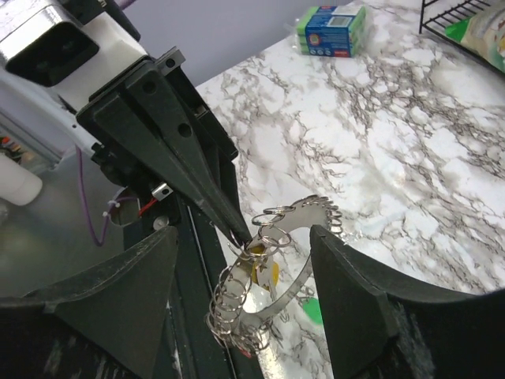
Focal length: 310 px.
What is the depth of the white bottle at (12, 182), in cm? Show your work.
Real size: about 7.7 cm
Edge pixels: (3, 198), (23, 167)
Size in pixels = sqrt((23 - 3)^2 + (198 - 167)^2) = 37 px
Distance from the camera = focal length * real size / size in pixels = 310 * 7.7 / 37 = 64.5 cm
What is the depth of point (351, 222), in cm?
42.4
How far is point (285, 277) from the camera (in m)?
0.41
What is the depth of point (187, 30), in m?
0.68
